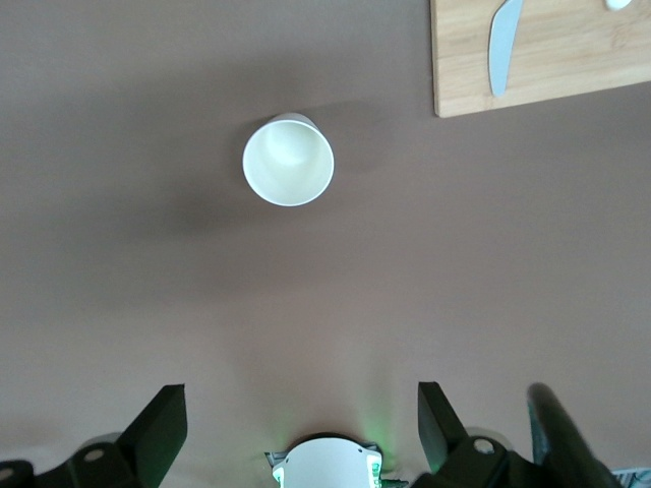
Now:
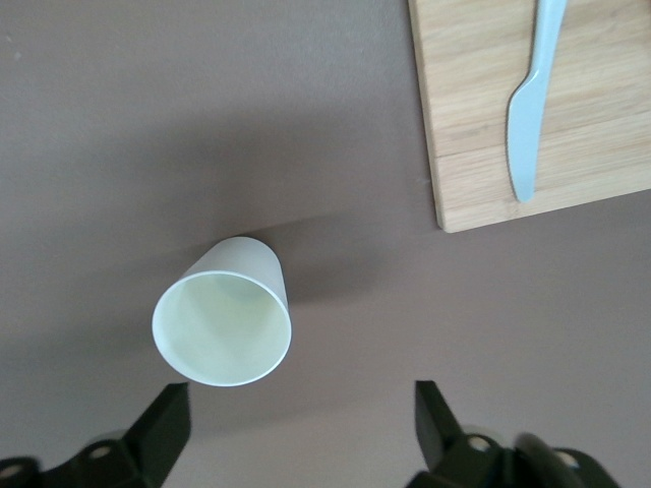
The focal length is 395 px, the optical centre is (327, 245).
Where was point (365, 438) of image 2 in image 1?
[369, 280]
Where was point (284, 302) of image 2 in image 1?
[329, 148]
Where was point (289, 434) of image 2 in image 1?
[314, 273]
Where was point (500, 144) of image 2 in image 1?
[484, 51]
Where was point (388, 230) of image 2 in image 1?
[398, 114]
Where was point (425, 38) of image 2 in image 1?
out of view
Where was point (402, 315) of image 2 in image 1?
[403, 182]
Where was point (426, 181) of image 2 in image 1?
[429, 78]
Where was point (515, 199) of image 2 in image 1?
[491, 94]
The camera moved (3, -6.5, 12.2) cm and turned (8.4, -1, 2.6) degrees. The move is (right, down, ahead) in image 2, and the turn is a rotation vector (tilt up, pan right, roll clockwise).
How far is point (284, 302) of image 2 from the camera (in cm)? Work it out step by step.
In image 1: (329, 148)
Lens distortion: small
Without the rotation = (329, 148) rotated by (-8.4, 1, -2.6) degrees = (333, 208)
Disparity in y = 208 − 302 = -94 px
Pixels from centre = 208 − 245 = -37 px
Depth = (focal length × move down − pixels from centre × move ahead) / disparity = (395 × (-6.5) − (-37) × 12.2) / (-94) = (-2567.5 − (-451.4)) / (-94) = -2116.1 / (-94) = 22.5 cm
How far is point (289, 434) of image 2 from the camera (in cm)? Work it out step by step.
In image 1: (314, 273)
Lens distortion: small
Without the rotation = (314, 273) rotated by (-8.4, 1, -2.6) degrees = (323, 333)
Disparity in y = 333 − 434 = -101 px
Pixels from centre = 333 − 245 = 88 px
Depth = (focal length × move down − pixels from centre × move ahead) / disparity = (395 × (-6.5) − 88 × 12.2) / (-101) = (-2567.5 − 1073.6) / (-101) = -3641.1 / (-101) = 36.1 cm
